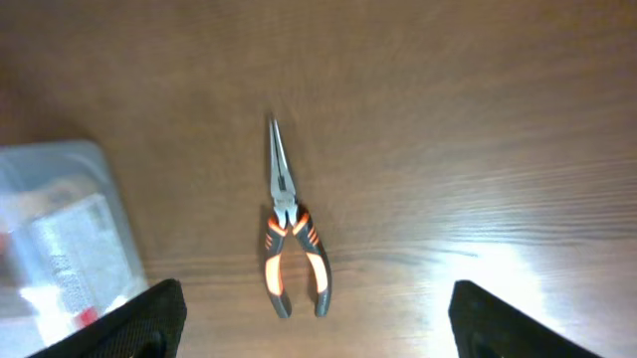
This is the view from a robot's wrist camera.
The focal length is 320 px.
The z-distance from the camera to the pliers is twenty-six centimetres.
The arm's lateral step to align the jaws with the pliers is two centimetres left.
